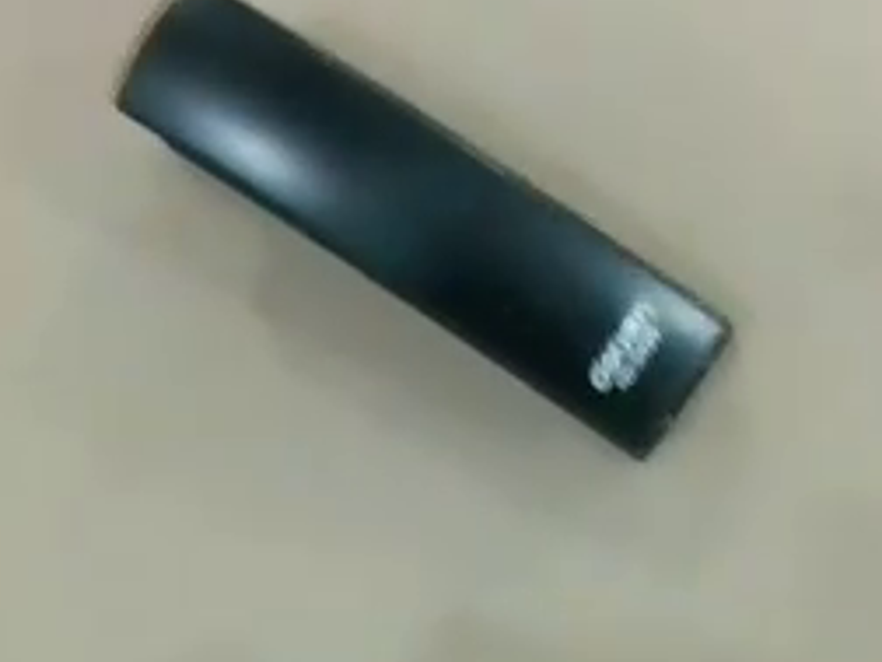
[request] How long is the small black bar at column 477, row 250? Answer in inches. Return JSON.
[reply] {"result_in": 4.4}
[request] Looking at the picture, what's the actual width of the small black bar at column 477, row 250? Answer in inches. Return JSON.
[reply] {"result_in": 1.1}
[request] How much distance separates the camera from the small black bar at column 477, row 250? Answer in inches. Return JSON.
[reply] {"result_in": 8.1}
